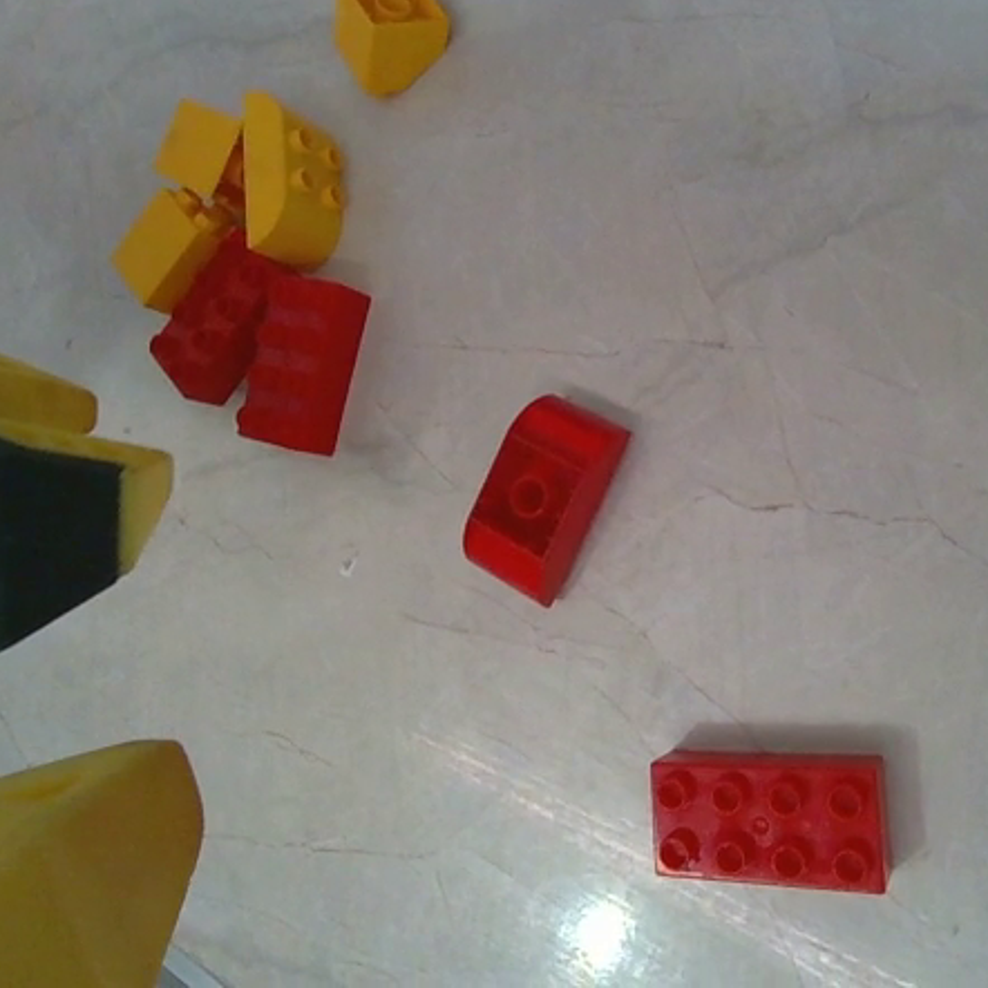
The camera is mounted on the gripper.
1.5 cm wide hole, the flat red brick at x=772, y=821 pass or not No
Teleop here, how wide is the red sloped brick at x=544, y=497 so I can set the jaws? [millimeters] 37
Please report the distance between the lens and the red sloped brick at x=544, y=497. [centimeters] 27.4
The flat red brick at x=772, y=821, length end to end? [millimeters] 64
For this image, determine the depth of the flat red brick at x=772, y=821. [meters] 0.239
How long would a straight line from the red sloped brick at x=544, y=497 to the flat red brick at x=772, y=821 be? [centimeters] 11.4
